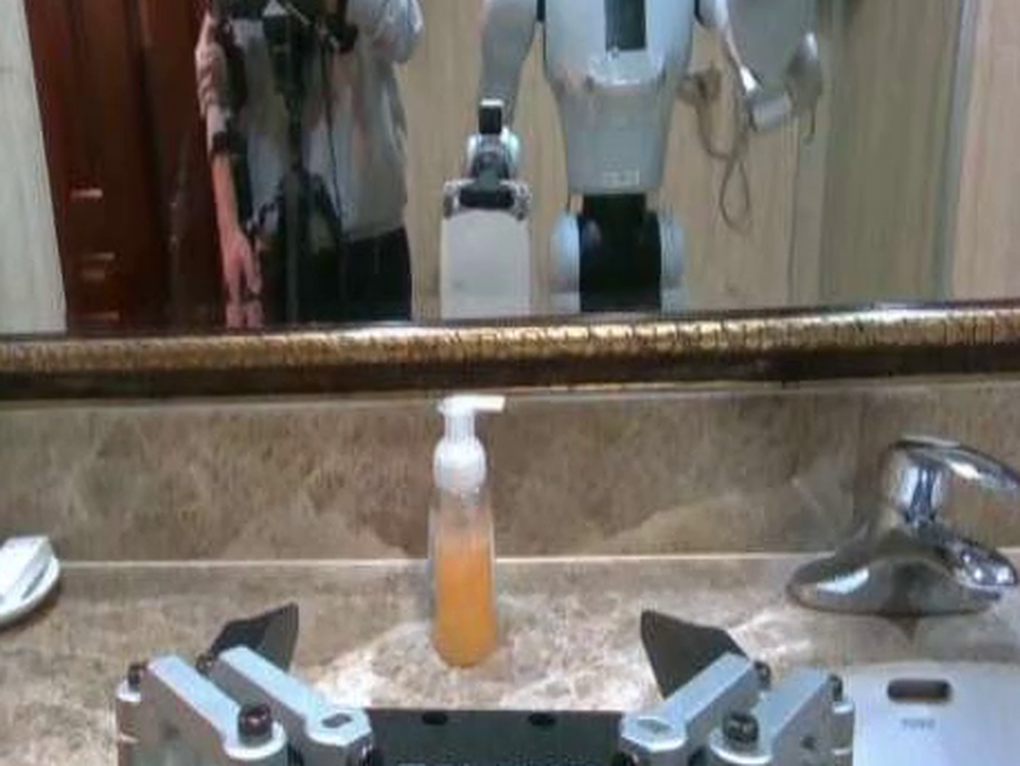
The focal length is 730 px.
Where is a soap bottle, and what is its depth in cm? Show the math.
Pixel: (464, 537)
Edges: (428, 529), (492, 531)
Size in pixels = √((492 - 428)² + (531 - 529)²) = 64 px
Real size ≈ 4.4 cm
Distance from the camera = focal length × real size / size in pixels = 730 × 4.4 / 64 = 50.2 cm
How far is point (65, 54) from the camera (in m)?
1.62
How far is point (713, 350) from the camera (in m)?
0.57
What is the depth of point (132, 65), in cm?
167.5
